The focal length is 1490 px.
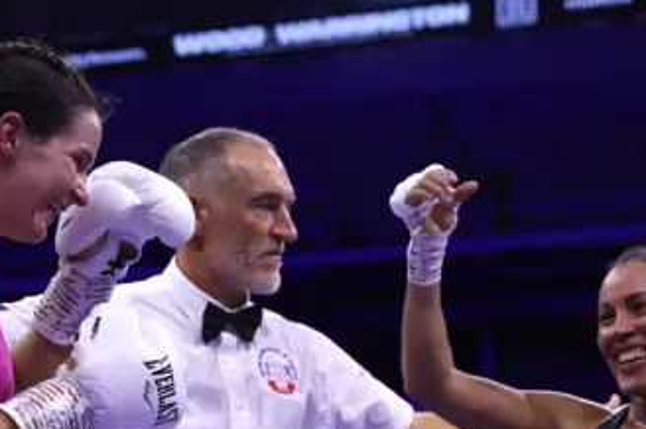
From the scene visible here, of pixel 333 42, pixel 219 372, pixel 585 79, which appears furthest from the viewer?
pixel 585 79

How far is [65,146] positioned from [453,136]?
27.1 feet

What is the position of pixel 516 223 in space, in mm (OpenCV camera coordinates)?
(1294, 61, 10052)

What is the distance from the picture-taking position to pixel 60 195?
204 cm

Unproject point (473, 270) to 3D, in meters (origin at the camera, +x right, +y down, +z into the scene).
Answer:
(0.96, 0.36, 9.58)

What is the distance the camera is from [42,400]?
1.83m

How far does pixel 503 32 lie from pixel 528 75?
1.74m

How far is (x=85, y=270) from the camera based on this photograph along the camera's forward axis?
7.25 ft

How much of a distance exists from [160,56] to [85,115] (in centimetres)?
568

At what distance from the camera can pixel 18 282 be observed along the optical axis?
9687 millimetres

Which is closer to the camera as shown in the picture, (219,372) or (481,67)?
(219,372)

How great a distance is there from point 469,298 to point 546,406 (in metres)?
6.72

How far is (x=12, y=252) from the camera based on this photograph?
10.1 meters

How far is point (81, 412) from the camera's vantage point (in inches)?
73.7

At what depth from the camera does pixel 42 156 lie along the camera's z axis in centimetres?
202

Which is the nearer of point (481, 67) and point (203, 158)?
point (203, 158)

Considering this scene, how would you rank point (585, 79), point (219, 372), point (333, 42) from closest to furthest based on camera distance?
point (219, 372) < point (333, 42) < point (585, 79)

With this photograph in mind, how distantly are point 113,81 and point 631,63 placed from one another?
3028mm

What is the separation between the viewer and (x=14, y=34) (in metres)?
9.58

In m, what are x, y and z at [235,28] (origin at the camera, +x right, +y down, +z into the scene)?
(-0.45, -0.95, 7.65)

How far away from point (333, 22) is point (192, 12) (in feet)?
6.96

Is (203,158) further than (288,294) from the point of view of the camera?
No

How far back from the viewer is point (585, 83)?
9252mm
